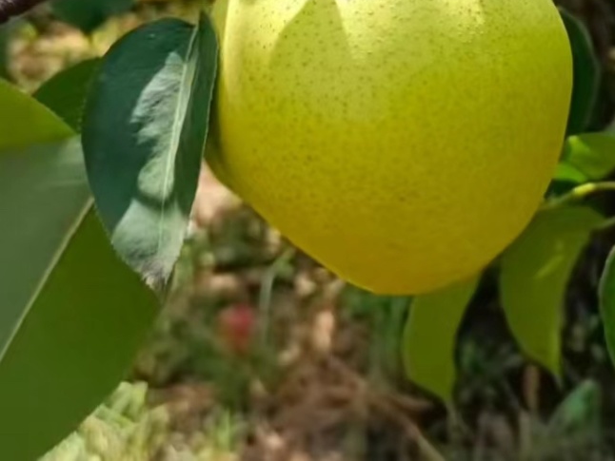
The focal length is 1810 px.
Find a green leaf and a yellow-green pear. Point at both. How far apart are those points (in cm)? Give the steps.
Green leaf: pixel (150, 139), depth ≈ 39.7 cm
Yellow-green pear: pixel (388, 92), depth ≈ 37.7 cm
Difference across the image ≈ 5.3 cm
Depth difference = 39.7 - 37.7 = 2.0 cm
Distance = √(difference across the image² + depth difference²) = √(5.3² + 2.0²) = 5.7 cm
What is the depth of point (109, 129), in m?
0.398
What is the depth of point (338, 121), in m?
0.379
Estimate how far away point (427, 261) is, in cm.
40.0
